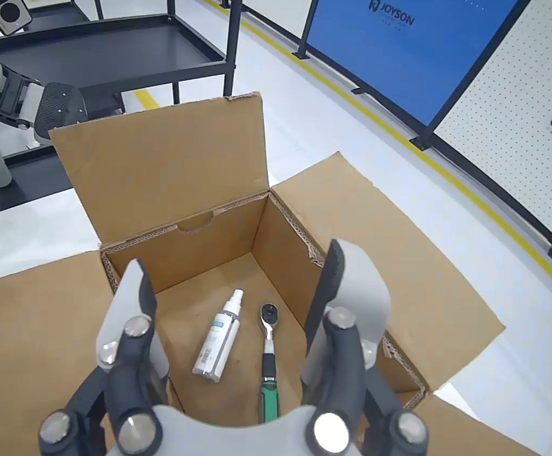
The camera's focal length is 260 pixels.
Q1. Pick the farther one: the surface at (160, 321) or the surface at (493, 100).
A1. The surface at (493, 100)

Q2. Depth of the surface at (301, 363) from the viewer?
A2. Approx. 38.5 cm

Q3. Which is nearer to us in this shot, the surface at (425, 383) or the surface at (510, 132)?
A3. The surface at (425, 383)

